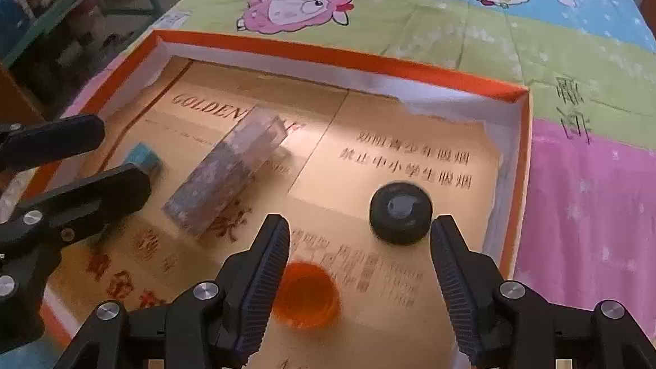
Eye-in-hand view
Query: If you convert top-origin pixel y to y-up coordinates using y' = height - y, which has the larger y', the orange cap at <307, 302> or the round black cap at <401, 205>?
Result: The round black cap.
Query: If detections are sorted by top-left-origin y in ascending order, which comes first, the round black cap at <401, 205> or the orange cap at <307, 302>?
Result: The round black cap.
